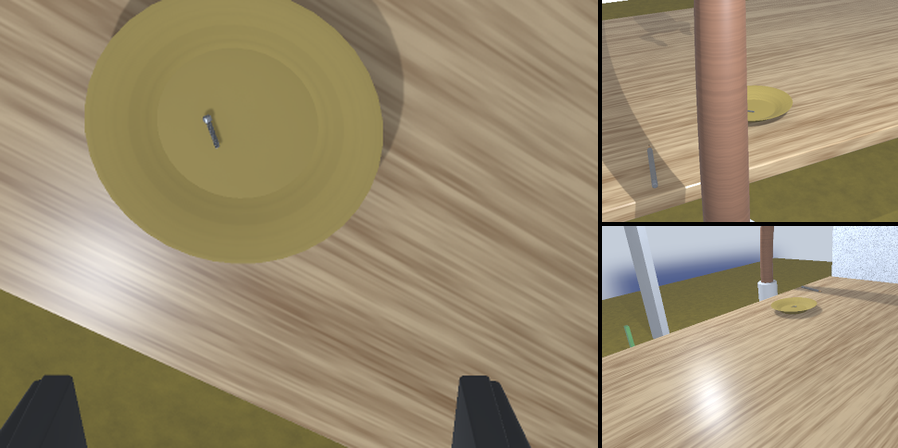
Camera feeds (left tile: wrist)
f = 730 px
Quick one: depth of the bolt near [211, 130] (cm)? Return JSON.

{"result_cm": 39.7}

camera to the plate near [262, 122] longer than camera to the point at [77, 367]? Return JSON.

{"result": false}

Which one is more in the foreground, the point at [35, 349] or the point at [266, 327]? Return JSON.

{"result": "point at [266, 327]"}

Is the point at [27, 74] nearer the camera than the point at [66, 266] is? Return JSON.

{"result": true}

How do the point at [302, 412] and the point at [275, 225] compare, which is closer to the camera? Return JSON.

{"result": "point at [275, 225]"}

